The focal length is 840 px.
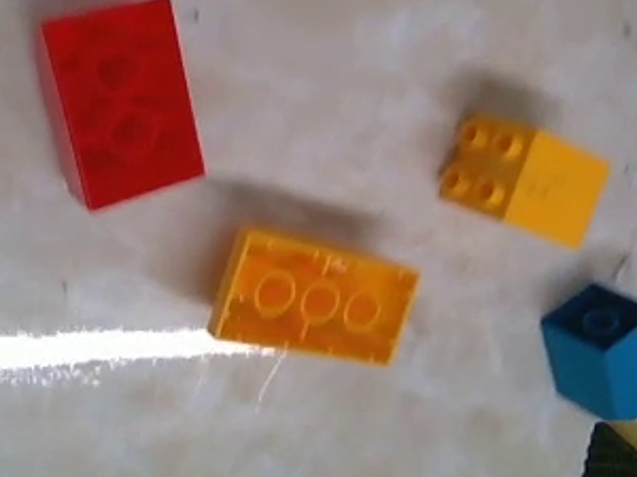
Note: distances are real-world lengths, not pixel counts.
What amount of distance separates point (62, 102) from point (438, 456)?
20.4 cm

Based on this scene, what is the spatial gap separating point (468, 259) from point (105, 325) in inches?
5.23

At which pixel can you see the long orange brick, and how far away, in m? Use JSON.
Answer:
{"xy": [313, 295], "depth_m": 0.247}

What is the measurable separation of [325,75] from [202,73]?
0.133 feet

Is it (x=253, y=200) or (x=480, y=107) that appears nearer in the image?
(x=253, y=200)

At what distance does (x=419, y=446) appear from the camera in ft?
1.040

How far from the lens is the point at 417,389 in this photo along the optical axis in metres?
0.308

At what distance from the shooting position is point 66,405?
0.781ft

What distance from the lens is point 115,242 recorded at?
23.1 centimetres

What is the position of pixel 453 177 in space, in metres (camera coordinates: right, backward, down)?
(0.045, -0.282, -0.021)

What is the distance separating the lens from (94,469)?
249 millimetres

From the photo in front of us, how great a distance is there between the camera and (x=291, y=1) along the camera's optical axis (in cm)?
23.8

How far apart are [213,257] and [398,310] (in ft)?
0.197

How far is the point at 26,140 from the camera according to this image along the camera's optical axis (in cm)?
21.0

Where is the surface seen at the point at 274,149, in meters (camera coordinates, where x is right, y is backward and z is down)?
(-0.013, -0.249, -0.027)

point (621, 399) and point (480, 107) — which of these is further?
point (621, 399)

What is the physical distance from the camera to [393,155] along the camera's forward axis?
0.273m

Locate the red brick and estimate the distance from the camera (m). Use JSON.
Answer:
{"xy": [119, 100], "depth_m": 0.197}

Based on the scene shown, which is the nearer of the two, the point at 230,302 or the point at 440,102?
the point at 230,302
